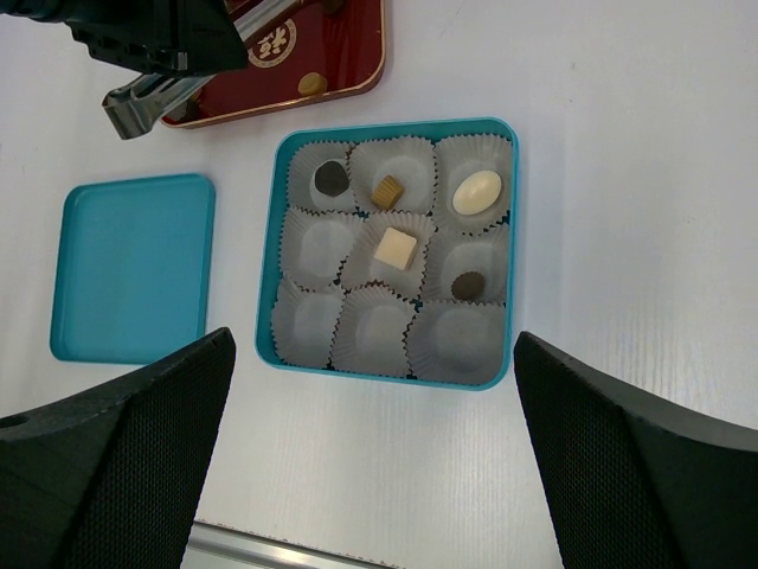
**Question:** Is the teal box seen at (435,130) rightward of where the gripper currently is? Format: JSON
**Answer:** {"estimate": true}

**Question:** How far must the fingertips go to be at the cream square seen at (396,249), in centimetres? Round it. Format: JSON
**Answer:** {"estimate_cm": 22}

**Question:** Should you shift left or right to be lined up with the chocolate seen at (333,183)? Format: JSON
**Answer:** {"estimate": "left"}

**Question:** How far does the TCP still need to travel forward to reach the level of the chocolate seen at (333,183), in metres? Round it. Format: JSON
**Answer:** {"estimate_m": 0.23}

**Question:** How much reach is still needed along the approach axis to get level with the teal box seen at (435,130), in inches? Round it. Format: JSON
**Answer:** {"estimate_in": 9}

